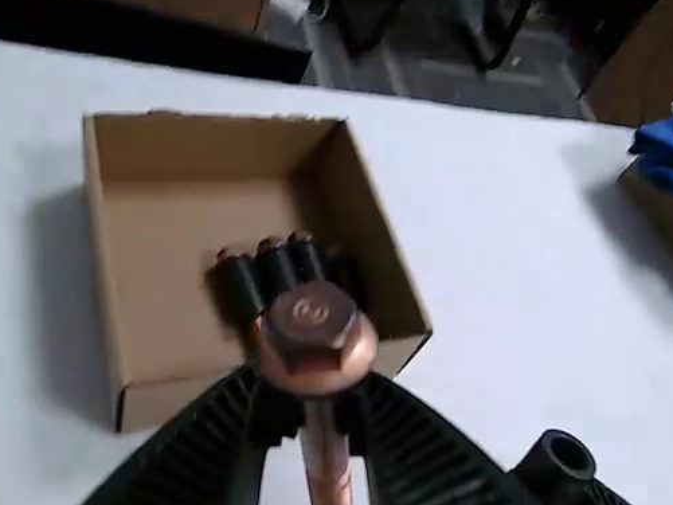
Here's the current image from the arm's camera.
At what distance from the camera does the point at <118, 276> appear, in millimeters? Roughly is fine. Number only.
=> 313
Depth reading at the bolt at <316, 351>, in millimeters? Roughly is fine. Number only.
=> 110
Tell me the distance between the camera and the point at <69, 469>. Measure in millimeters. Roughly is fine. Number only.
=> 259
